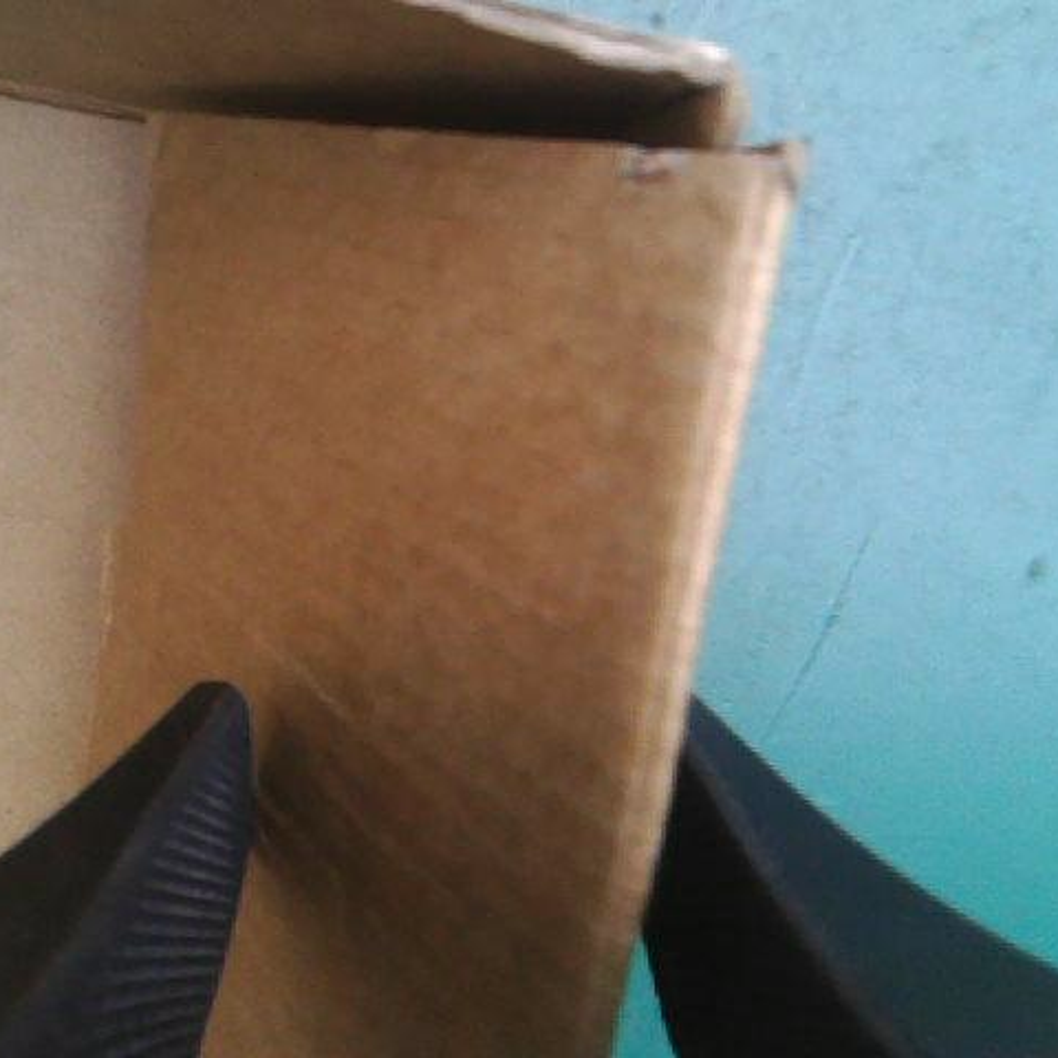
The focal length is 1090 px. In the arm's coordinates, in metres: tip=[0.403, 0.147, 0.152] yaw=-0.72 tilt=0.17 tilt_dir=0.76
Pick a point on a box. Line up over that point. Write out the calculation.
Box: at (153, 241)
Spot straight below the gripper: (442, 764)
Offset right in the image ≈ -0.044 m
Offset up in the image ≈ 0.057 m
Image right, in the arm's axes = (cos(yaw), sin(yaw)) = (cos(-0.72), sin(-0.72)) = (0.752, -0.659)
Image up, in the arm's axes = (-sin(yaw), cos(yaw)) = (0.659, 0.752)
Move = offset right · image right + offset up · image up = -0.044 · (0.752, -0.659) + 0.057 · (0.659, 0.752) = (0.004, 0.072) m
Goal = tip + move = (0.403, 0.147) + (0.004, 0.072) = (0.407, 0.219) m
Distance to move = √(0.004² + 0.072²) = 0.072 m
Lined up before moving (within 0.02 m)? 0.072 ≥ 0.02, so no
